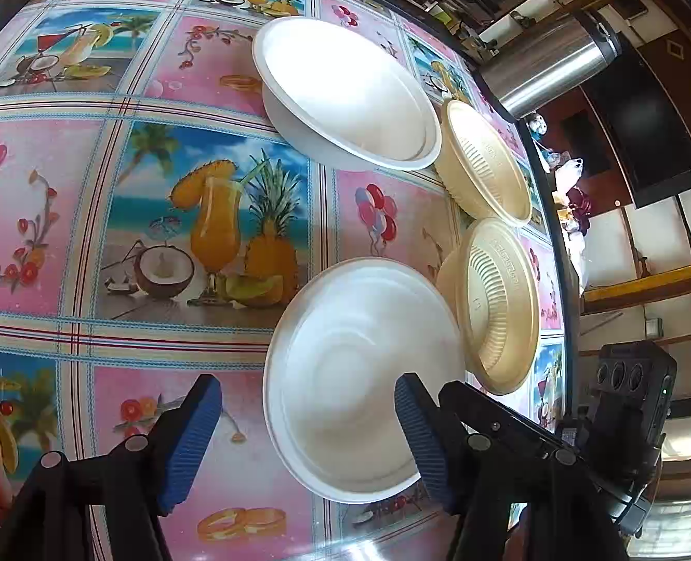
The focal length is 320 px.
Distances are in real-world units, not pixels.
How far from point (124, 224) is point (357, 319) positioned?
15.1cm

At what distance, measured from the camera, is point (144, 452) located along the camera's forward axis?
0.206 feet

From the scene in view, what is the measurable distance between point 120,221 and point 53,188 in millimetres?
52

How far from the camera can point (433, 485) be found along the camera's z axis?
7.4cm

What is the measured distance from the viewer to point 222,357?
0.16 m

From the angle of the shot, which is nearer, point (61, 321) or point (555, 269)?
point (61, 321)

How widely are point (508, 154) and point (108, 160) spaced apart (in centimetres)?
39.2

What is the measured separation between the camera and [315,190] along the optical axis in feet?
0.70

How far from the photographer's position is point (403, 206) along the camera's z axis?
0.845 feet

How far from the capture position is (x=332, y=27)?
7.71 inches

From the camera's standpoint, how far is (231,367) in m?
0.16

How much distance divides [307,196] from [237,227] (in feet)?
0.18

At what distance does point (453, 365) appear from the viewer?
0.19 meters

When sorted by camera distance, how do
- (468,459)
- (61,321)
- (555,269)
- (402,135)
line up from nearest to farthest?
1. (468,459)
2. (61,321)
3. (402,135)
4. (555,269)

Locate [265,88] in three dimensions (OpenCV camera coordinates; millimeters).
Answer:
(-48, -127, 178)

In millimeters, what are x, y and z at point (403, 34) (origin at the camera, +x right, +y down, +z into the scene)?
(99, -366, 369)

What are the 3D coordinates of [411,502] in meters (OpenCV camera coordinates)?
(0.057, 0.170, 0.202)

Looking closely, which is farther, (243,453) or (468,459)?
(243,453)

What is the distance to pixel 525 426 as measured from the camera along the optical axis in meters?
0.14

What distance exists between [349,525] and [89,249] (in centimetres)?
23.6

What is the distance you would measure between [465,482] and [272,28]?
24.8 centimetres

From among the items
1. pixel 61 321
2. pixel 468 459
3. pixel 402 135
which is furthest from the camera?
pixel 402 135

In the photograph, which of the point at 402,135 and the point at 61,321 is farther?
the point at 402,135
